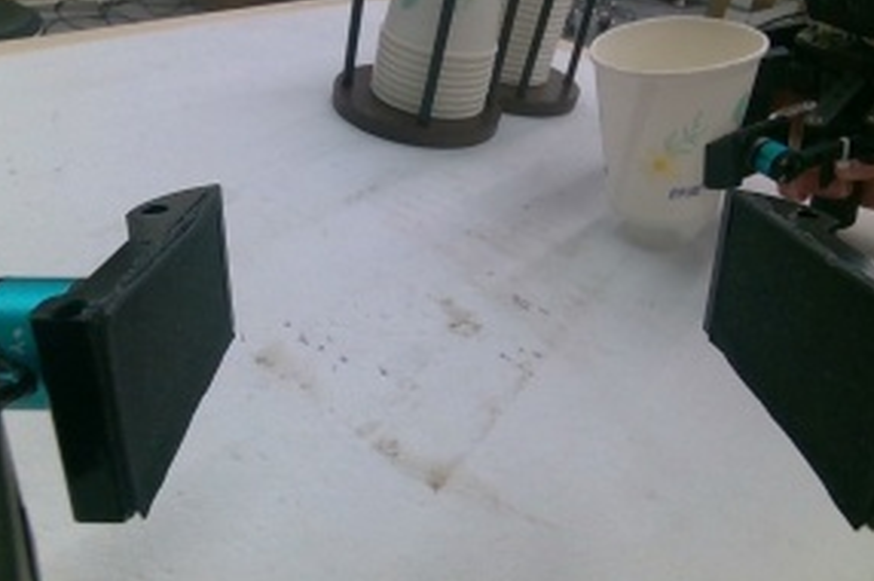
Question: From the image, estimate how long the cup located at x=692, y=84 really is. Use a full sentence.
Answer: Taking its longest dimension, the cup located at x=692, y=84 measures about 0.11 metres.

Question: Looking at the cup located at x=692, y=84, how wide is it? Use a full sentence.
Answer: Measured across, the cup located at x=692, y=84 comes to 0.06 metres.

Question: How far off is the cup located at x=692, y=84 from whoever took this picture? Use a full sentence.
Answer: The distance from the camera to the cup located at x=692, y=84 is 0.28 metres.

